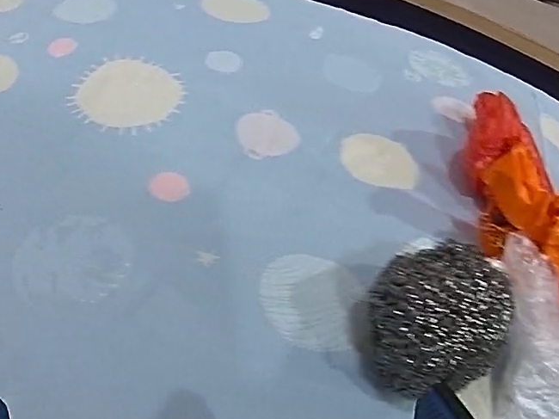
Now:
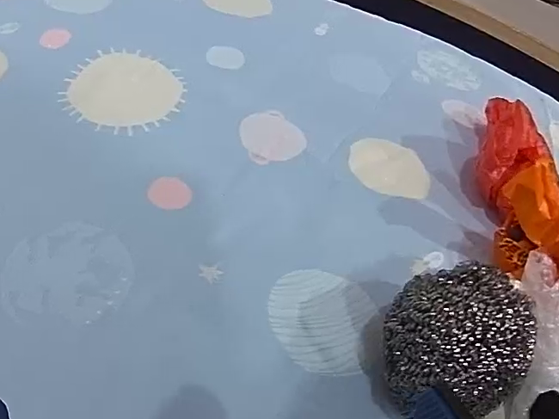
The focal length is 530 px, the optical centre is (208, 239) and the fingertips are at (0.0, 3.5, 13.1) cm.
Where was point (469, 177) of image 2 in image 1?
[457, 168]
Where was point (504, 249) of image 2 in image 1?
[488, 234]
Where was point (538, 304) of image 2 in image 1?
[519, 281]
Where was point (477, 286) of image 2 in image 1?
[453, 261]
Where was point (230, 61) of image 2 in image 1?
[228, 65]
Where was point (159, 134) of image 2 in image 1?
[161, 133]
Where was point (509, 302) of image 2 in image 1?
[483, 276]
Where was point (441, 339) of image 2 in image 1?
[418, 311]
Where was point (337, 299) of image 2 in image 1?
[326, 281]
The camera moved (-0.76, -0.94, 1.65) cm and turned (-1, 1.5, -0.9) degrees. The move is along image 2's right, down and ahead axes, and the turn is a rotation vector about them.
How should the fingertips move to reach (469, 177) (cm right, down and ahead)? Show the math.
Match in image 1: (457, 168)
Lens distortion: too large to triangulate
Depth ≈ 26.7 cm
Right of the camera ≈ 14.5 cm
Down from the camera ≈ -3.4 cm
Offset = (right, down, depth) − fingertips = (14.5, -3.4, 26.7) − (0.0, 3.5, 13.1) = (14.5, -6.9, 13.6) cm
Between the fingers? no
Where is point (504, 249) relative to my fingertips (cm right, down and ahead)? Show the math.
Match in image 1: (488, 234)
Lens distortion: too large to triangulate
Depth ≈ 21.8 cm
Right of the camera ≈ 13.7 cm
Down from the camera ≈ 0.5 cm
Offset = (right, down, depth) − fingertips = (13.7, 0.5, 21.8) − (0.0, 3.5, 13.1) = (13.7, -3.0, 8.7) cm
Between the fingers? no
